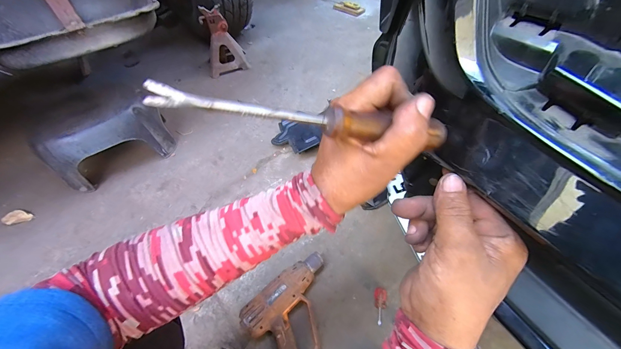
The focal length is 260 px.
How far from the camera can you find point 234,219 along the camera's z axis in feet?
0.735

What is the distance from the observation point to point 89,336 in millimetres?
174

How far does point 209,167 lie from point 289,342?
643mm

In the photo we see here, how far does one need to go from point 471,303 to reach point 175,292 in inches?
8.59

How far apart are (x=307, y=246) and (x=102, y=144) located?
0.718 meters

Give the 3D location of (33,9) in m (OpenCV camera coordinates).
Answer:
(-0.614, -0.367, 0.582)

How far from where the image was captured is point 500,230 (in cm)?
18.7

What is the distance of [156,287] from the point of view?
205mm

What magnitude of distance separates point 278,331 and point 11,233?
3.295ft

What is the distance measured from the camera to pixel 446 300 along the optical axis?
0.172 meters

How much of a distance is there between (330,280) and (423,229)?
0.514 m

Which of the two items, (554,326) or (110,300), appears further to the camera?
(554,326)

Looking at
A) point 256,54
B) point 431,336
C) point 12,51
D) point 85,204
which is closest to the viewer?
point 431,336

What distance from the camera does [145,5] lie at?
70.7cm

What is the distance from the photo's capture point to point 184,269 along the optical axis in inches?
8.27

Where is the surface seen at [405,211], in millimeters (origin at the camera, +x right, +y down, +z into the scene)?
(74, 29, 205)

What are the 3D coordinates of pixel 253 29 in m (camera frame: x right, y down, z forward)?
(-0.344, -0.872, 1.577)

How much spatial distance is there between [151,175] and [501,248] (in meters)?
1.053

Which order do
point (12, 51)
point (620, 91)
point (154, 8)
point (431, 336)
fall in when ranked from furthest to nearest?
point (154, 8) → point (12, 51) → point (431, 336) → point (620, 91)

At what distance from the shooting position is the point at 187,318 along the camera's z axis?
25.67 inches

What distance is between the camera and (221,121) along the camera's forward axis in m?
1.041

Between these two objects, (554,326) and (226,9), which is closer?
(554,326)

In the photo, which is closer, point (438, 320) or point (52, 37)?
point (438, 320)
